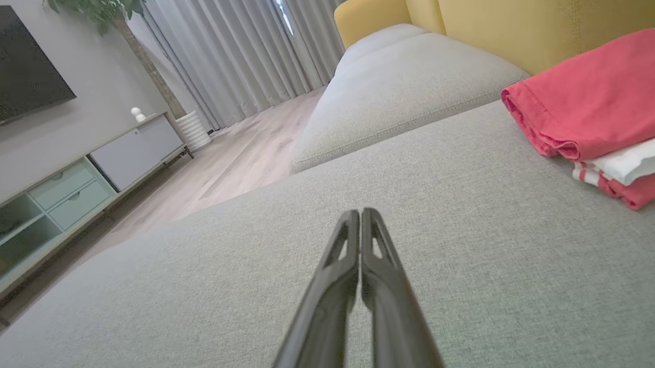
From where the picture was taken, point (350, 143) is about 644 millimetres away.
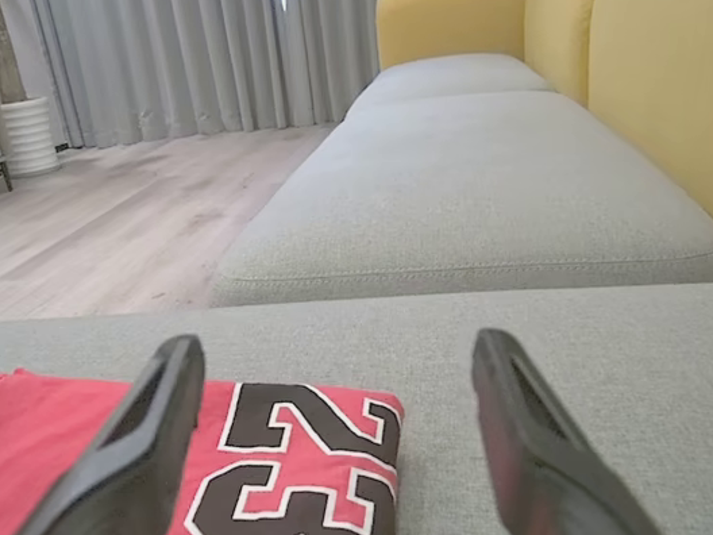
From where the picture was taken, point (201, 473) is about 249 millimetres away.
